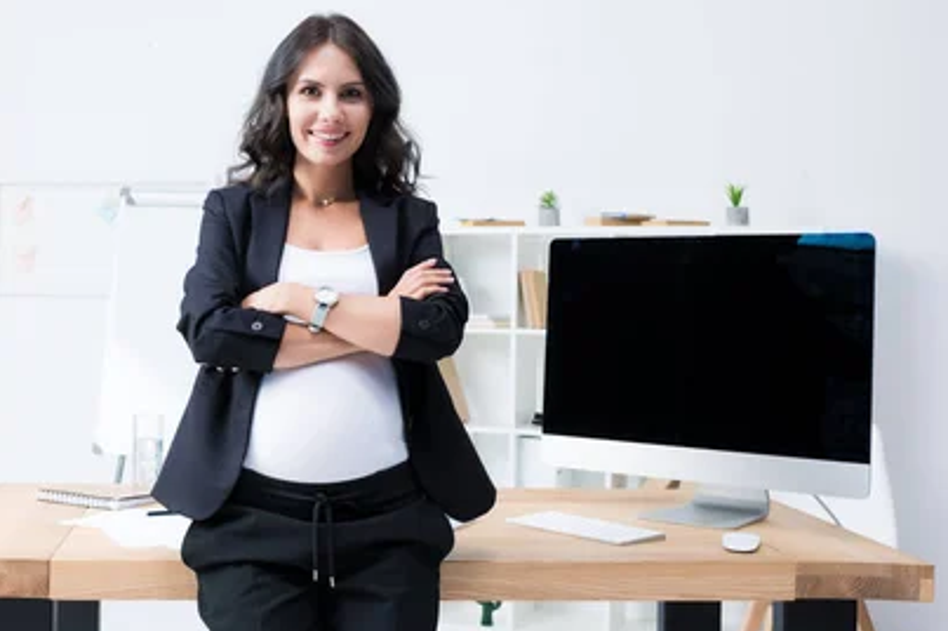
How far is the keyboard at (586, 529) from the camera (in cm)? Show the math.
Opposite edges: (522, 515), (652, 540)
Real size: about 23.2 cm
Size in the image = sqrt((652 - 522)^2 + (540 - 515)^2) = 132 px
Focal length: about 1220 px
Distance = focal length * real size / size in the image = 1220 * 23.2 / 132 = 214.4 cm
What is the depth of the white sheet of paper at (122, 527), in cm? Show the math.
Opposite edges: (69, 522), (187, 529)
Real size: about 20.1 cm
Size in the image = sqrt((187 - 69)^2 + (529 - 522)^2) = 118 px
Distance = focal length * real size / size in the image = 1220 * 20.1 / 118 = 207.8 cm
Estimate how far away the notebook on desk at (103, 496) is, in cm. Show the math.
Opposite edges: (38, 499), (152, 496)
Real size: about 21.4 cm
Size in the image = sqrt((152 - 38)^2 + (499 - 496)^2) = 114 px
Distance = focal length * real size / size in the image = 1220 * 21.4 / 114 = 229.0 cm
